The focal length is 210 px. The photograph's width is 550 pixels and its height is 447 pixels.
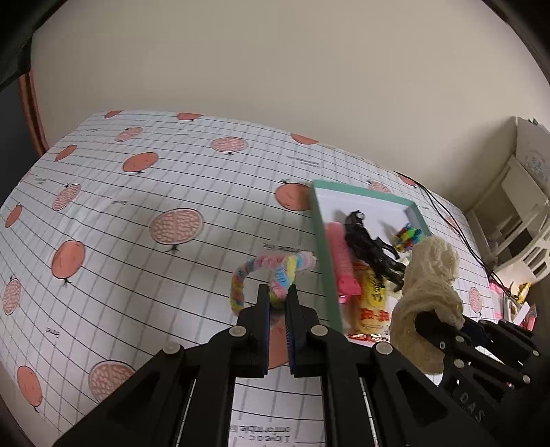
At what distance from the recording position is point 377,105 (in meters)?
0.394

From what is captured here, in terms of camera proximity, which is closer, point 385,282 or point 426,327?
point 426,327

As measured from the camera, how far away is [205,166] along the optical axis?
1.092 feet

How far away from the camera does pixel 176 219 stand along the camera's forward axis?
0.857 feet

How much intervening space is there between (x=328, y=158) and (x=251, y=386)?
16.77 inches

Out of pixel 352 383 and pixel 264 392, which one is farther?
pixel 264 392

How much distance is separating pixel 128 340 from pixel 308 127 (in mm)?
538

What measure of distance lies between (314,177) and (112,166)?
38.6cm

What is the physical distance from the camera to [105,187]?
10.50 inches

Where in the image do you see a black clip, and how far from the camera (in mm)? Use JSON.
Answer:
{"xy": [370, 241], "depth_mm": 232}

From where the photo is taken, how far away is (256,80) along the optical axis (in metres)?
0.406

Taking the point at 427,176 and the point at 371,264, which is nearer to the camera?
the point at 371,264

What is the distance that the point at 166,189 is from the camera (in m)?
0.287

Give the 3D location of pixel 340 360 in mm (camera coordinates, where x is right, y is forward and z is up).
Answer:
(23, 62, -44)

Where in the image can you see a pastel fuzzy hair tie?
[281, 278]

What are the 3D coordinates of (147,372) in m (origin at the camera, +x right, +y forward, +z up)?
(-0.044, 0.052, -0.048)

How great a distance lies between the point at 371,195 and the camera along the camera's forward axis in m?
0.344

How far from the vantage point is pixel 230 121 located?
17.37 inches

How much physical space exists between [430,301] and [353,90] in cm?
48.3
